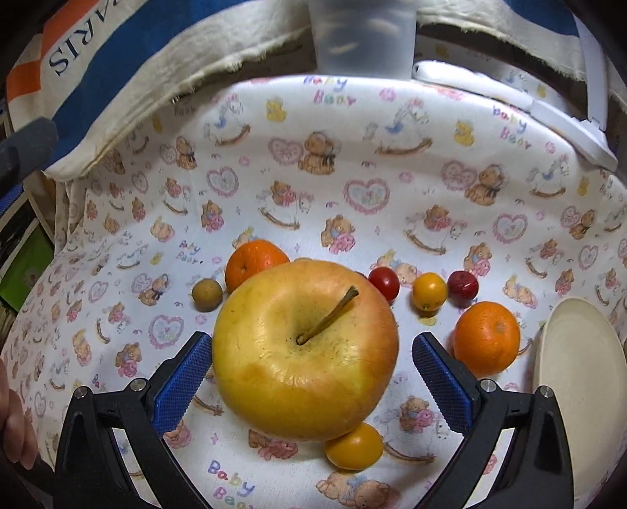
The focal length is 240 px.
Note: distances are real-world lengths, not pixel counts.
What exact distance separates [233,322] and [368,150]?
14.0 cm

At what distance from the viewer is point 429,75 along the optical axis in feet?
0.420

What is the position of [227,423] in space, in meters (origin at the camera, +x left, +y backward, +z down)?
(0.054, -0.118, 0.098)

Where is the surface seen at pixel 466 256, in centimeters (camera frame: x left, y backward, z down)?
(-13.7, -18.5, -0.7)

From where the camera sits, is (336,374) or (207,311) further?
(207,311)

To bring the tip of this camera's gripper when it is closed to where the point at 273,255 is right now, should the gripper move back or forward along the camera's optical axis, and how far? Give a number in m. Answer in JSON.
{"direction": "forward", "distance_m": 0.032}

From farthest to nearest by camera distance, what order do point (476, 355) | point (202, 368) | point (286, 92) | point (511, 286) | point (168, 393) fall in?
point (511, 286), point (286, 92), point (476, 355), point (202, 368), point (168, 393)

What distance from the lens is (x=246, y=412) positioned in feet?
0.255

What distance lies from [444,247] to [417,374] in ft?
0.368

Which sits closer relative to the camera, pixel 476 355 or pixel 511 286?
pixel 476 355

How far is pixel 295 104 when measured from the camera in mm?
140

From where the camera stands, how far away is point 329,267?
4.12 inches

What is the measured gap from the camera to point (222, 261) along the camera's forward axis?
21.4 cm

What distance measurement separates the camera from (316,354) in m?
0.083

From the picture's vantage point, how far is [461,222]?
17.1 centimetres

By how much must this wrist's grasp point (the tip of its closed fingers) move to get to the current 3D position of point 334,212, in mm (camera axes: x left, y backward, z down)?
(-16, -71, -80)

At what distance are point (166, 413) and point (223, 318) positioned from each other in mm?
49

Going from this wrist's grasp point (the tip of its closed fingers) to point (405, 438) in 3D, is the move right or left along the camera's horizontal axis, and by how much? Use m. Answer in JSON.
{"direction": "right", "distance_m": 0.053}

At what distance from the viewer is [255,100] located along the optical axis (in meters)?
0.143

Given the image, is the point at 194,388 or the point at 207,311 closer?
the point at 194,388

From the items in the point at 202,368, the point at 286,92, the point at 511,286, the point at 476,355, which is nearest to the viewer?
the point at 202,368

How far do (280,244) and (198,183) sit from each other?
0.107 meters

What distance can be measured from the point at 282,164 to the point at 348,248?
0.297 feet

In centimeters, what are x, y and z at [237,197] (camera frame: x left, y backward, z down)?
(7.3, -21.5, -6.4)

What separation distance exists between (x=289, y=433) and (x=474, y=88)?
25.5cm

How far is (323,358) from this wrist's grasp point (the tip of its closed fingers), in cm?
4.7

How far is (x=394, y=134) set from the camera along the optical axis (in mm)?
139
